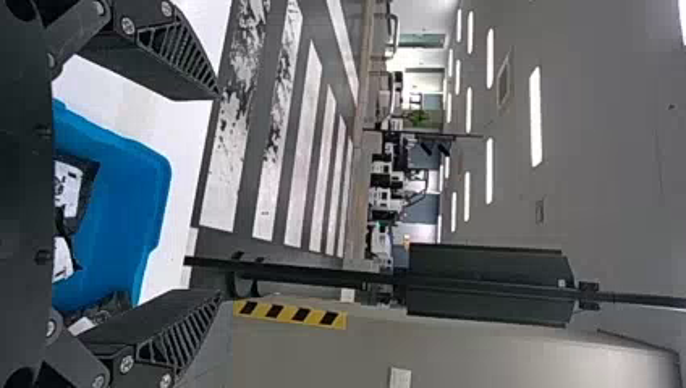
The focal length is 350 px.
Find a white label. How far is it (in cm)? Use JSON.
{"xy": [67, 173], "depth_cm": 37.3}
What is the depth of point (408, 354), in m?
2.144
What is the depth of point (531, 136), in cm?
446.6
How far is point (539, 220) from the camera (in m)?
4.086
